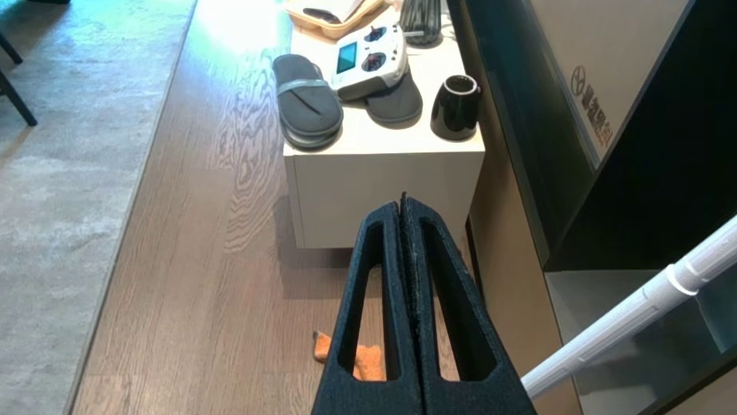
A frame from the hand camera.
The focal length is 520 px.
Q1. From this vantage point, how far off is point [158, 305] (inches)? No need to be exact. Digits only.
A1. 46

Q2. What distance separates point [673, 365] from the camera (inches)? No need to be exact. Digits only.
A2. 29

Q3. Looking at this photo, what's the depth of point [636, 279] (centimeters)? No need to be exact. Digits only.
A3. 83

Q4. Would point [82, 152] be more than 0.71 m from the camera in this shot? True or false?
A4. True.

